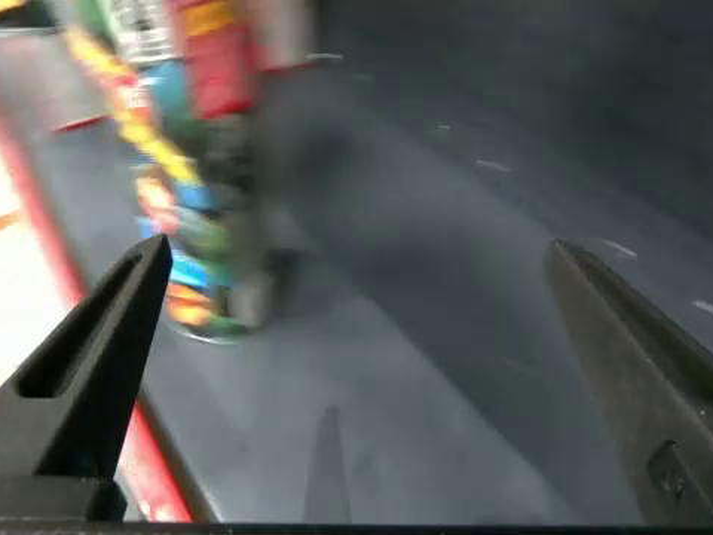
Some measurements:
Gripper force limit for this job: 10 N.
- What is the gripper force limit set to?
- 10 N
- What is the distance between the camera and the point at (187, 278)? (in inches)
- 10 inches
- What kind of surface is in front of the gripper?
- A dark grey, flat surface
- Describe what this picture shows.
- Two dark gripper fingers reach over a dark grey surface with a red edge, where a blurry, multicoloured object stands at the upper left.
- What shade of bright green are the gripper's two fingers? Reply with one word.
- Black
